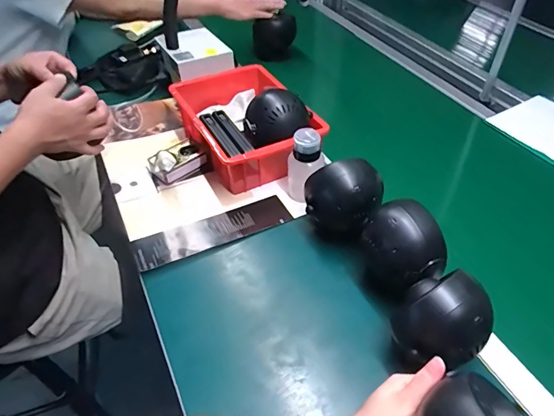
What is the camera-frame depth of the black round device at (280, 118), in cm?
73.7
